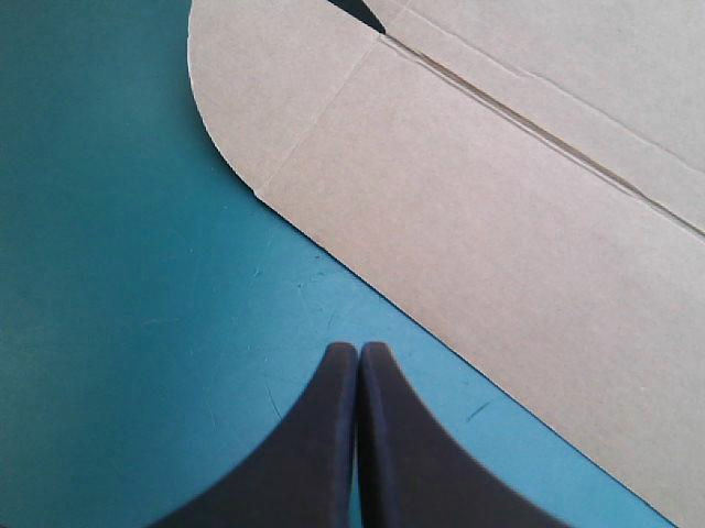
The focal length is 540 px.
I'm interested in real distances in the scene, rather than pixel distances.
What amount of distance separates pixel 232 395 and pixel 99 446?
5.4 cm

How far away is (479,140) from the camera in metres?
0.267

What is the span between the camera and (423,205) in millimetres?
254

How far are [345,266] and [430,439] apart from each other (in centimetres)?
16.6

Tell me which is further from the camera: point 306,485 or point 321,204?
point 321,204

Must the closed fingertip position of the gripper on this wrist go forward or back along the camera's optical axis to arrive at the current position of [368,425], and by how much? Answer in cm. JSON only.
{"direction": "back", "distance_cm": 3.1}

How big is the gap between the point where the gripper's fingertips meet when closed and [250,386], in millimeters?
115

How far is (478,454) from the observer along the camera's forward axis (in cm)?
21.4

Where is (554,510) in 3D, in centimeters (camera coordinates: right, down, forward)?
(7.7, 10.3, 20.7)

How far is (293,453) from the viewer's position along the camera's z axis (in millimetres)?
76

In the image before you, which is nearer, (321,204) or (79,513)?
(79,513)

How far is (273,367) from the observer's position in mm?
228

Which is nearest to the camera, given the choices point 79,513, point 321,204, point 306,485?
point 306,485

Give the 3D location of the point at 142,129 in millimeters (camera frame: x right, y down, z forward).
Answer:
(-104, -55, 273)

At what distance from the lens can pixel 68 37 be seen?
0.967 feet

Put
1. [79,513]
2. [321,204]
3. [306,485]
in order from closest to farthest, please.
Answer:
[306,485]
[79,513]
[321,204]

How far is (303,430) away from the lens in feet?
0.270

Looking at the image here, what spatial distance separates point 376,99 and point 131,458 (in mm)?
194

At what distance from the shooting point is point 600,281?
0.785ft

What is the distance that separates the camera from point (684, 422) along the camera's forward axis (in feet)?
0.713

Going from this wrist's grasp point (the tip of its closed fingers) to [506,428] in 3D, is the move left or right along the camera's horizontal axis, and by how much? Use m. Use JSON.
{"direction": "right", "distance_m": 0.060}

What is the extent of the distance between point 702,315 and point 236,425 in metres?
0.200

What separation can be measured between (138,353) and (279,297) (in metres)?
0.063

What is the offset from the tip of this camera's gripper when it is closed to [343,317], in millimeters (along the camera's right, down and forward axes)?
(-5, 2, 113)

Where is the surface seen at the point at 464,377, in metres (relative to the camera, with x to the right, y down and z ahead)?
(0.047, 0.058, 0.225)

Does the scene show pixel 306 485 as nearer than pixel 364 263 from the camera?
Yes

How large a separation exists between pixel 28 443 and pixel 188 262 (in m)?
0.094
